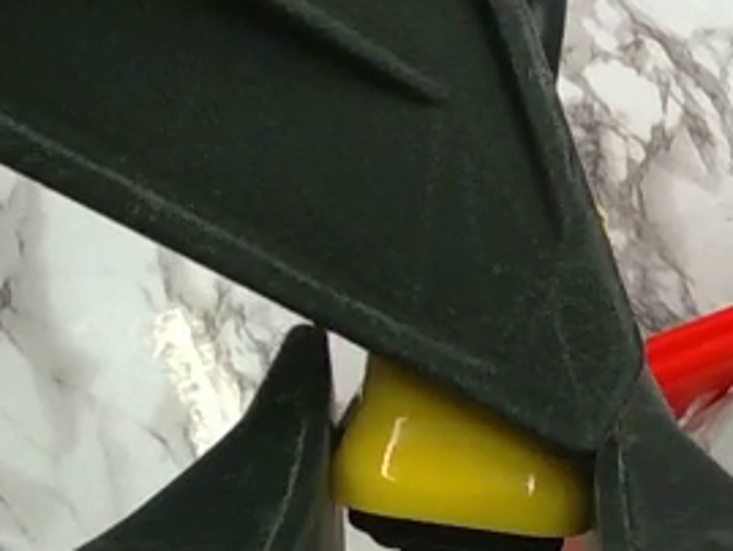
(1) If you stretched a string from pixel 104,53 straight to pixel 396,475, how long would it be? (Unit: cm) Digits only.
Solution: 5.0
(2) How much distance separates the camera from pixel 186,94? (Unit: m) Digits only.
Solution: 0.102
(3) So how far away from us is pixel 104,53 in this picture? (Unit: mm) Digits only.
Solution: 101
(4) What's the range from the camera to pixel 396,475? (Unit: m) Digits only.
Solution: 0.113
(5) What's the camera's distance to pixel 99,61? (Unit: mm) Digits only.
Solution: 101
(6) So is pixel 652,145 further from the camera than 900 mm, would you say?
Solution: no
